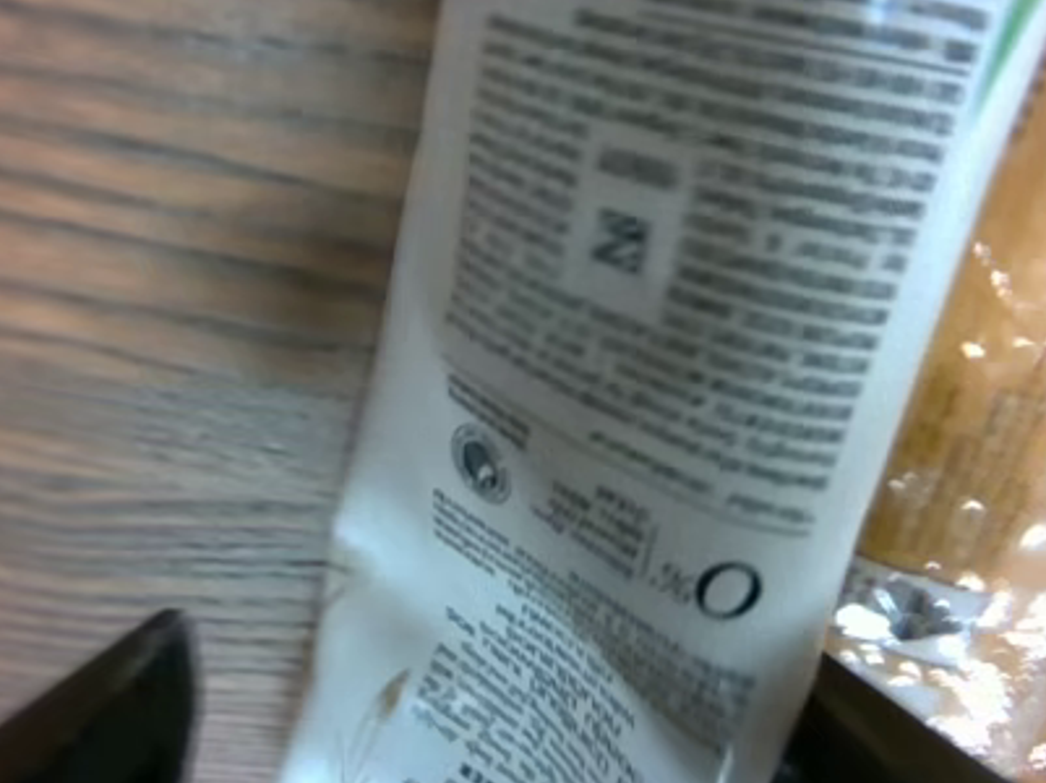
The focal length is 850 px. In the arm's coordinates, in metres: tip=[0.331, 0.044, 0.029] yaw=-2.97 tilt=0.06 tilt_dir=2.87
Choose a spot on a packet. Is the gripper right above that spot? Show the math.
Packet: pixel (1039, 575)
Where the gripper would land: (449, 479)
Error right in the image ≈ 0.064 m
Error up in the image ≈ 0.010 m (as if seen from straight overhead; perspective puts the point's pixel below the landing spot)
Image right, in the arm's axes = (cos(yaw), sin(yaw)) = (cos(-2.97), sin(-2.97)) = (-0.985, -0.171)
Image up, in the arm's axes = (-sin(yaw), cos(yaw)) = (0.171, -0.985)
Move = error right × image right + error up × image up = 0.064 × (-0.985, -0.171) + 0.010 × (0.171, -0.985) = (-0.061, -0.021) m
Goal = tip + move = (0.331, 0.044) + (-0.061, -0.021) = (0.270, 0.023) m
Distance to move = √((-0.061)² + (-0.021)²) = 0.065 m
Lined up (within 0.02 m)? 0.065 ≥ 0.02, so no
